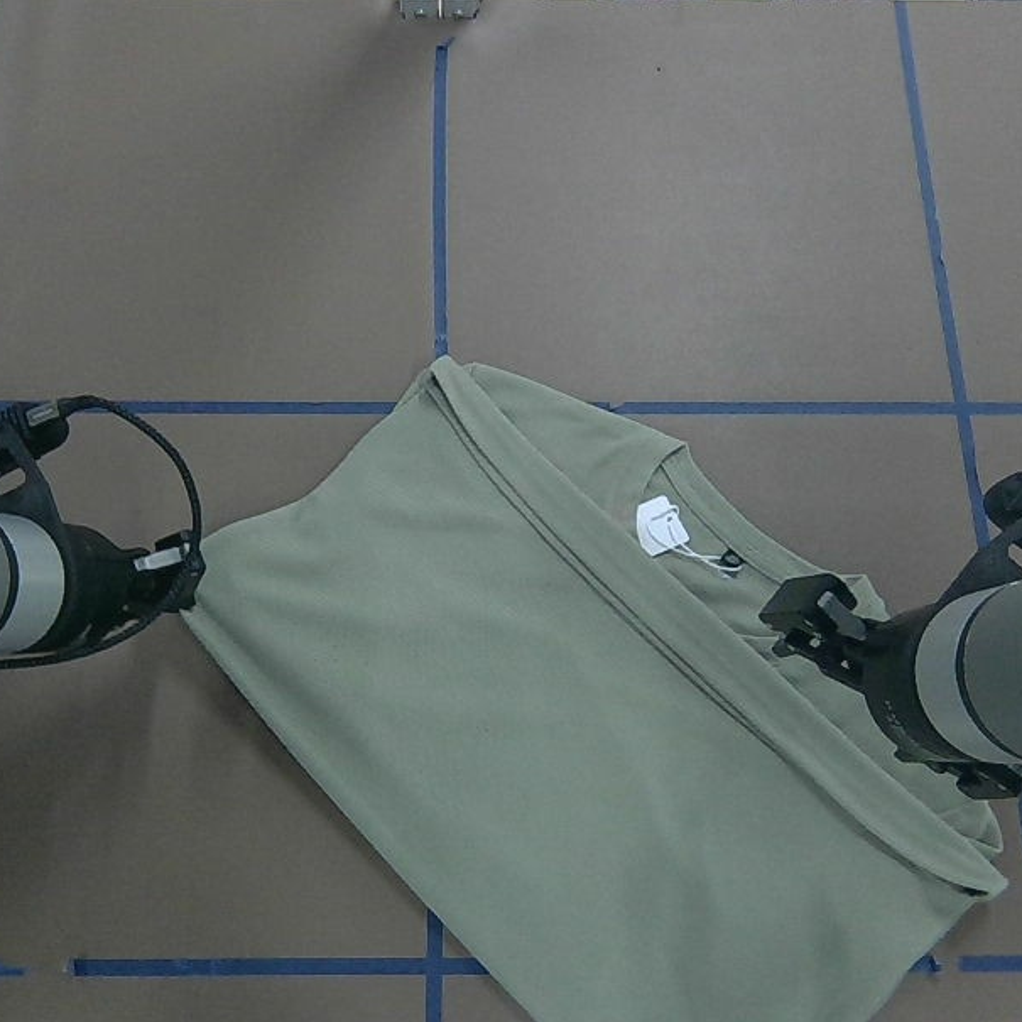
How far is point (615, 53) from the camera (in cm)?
102.4
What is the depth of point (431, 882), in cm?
76.4
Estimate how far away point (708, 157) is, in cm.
98.3
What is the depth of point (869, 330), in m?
0.931
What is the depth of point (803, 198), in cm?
97.5
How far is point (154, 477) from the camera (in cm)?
88.2
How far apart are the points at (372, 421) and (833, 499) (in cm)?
34.9
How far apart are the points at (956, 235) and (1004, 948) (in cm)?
55.1
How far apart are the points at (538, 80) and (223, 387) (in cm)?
39.1
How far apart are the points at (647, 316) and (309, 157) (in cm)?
31.1
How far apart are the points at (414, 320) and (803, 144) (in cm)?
36.4
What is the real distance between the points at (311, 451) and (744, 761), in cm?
38.4
